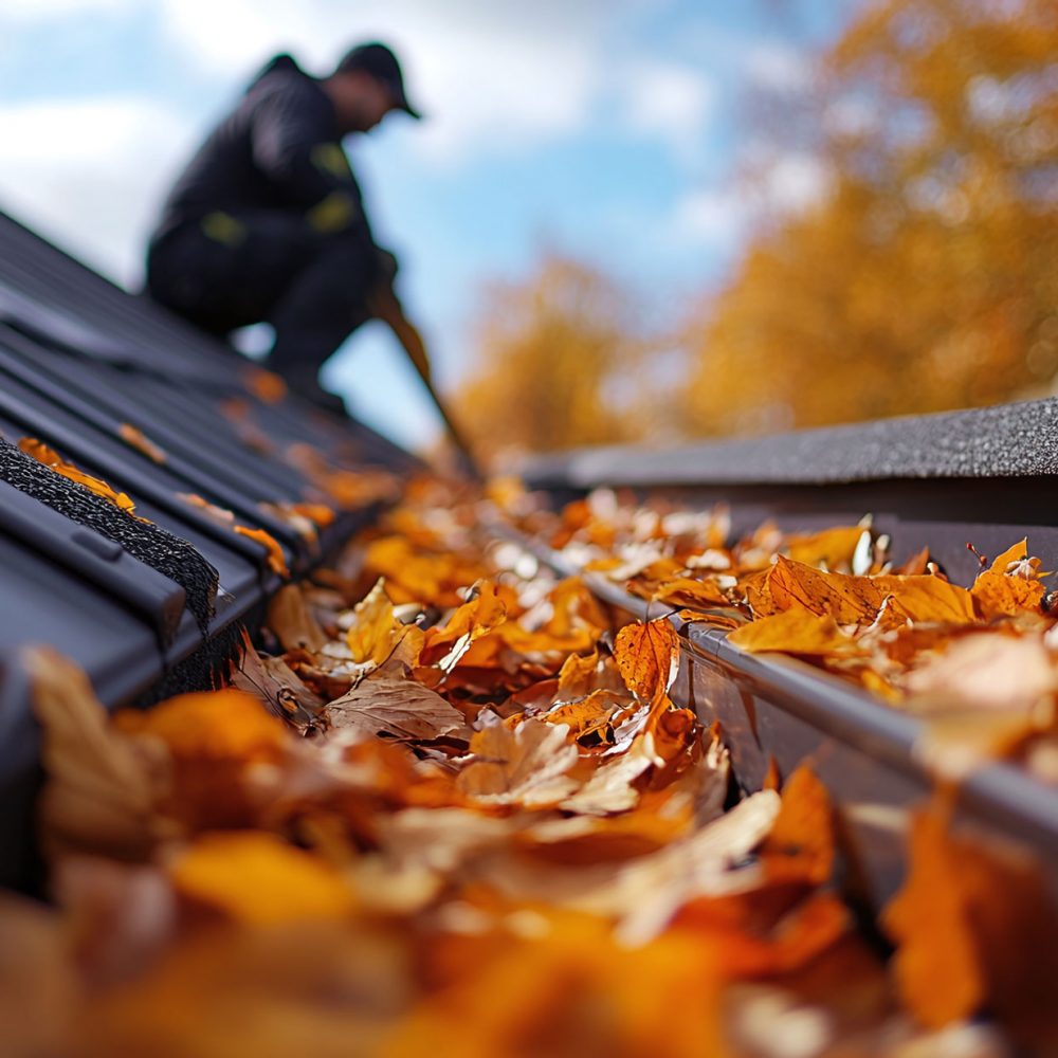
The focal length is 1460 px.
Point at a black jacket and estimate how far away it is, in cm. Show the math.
Position in the image: (272, 159)
Opposite edges: (166, 199), (340, 135)
Size in the image = sqrt((340 - 166)**2 + (199 - 135)**2) = 185 px
True size ~ 51.2 cm
Distance = focal length * true size / size in the image = 1460 * 51.2 / 185 = 404.1 cm
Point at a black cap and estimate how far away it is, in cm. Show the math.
Position in the image: (379, 70)
Opposite edges: (350, 48), (421, 114)
Size in the image = sqrt((421 - 350)**2 + (114 - 48)**2) = 97 px
True size ~ 28.1 cm
Distance = focal length * true size / size in the image = 1460 * 28.1 / 97 = 422.9 cm
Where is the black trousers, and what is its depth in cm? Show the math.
Position in the image: (270, 283)
Opposite edges: (147, 259), (365, 306)
Size in the image = sqrt((365 - 147)**2 + (306 - 259)**2) = 223 px
True size ~ 62.0 cm
Distance = focal length * true size / size in the image = 1460 * 62.0 / 223 = 405.9 cm
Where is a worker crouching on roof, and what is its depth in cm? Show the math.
Position in the image: (280, 214)
Opposite edges: (268, 366), (347, 52)
Size in the image = sqrt((347 - 268)**2 + (366 - 52)**2) = 324 px
True size ~ 90.2 cm
Distance = focal length * true size / size in the image = 1460 * 90.2 / 324 = 406.5 cm
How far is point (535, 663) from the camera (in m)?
2.048
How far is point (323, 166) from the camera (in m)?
3.948
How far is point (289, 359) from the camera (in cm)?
407.9
